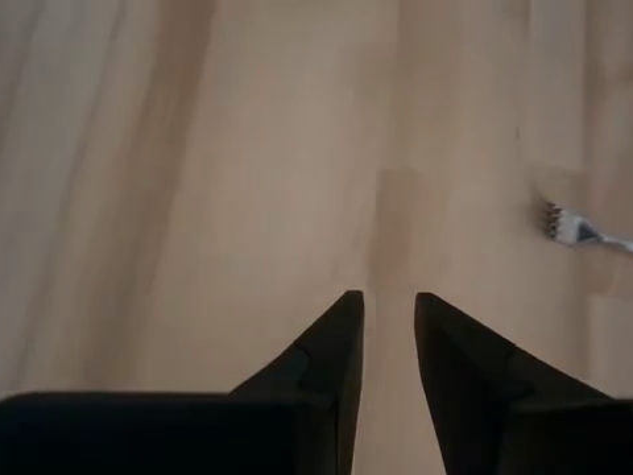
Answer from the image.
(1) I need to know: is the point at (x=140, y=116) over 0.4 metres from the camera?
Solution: nope
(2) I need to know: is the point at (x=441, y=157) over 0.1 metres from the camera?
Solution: yep
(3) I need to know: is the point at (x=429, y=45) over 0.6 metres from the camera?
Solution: nope
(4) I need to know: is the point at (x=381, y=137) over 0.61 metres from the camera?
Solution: nope
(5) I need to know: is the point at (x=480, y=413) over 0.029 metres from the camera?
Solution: yep
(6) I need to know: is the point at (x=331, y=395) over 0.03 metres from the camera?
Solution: yep
